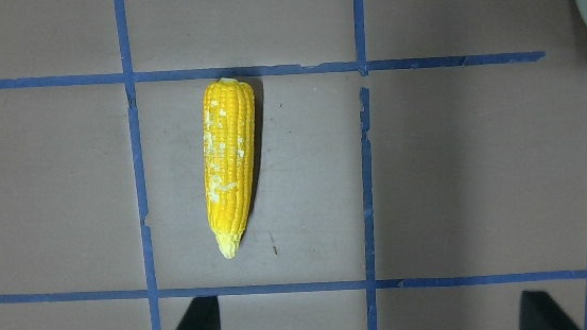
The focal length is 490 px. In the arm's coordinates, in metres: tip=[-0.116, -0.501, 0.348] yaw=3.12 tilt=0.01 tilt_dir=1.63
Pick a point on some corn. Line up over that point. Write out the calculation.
Corn: at (229, 98)
Spot straight below the gripper: (342, 143)
Gap right in the picture: about -0.105 m
Gap up in the picture: about 0.052 m
Picture right, in the arm's axes = (cos(yaw), sin(yaw)) = (cos(3.12), sin(3.12)) = (-1.000, 0.022)
Picture up, in the arm's axes = (-sin(yaw), cos(yaw)) = (-0.022, -1.000)
Move = gap right * picture right + gap up * picture up = -0.105 * (-1.000, 0.022) + 0.052 * (-0.022, -1.000) = (0.104, -0.054) m
New position = tip + move = (-0.116, -0.501) + (0.104, -0.054) = (-0.012, -0.555) m
Length of the move = sqrt(0.104^2 + (-0.054)^2) = 0.117 m
Lined up before moving (within 0.02 m)? 0.117 >= 0.02, so no
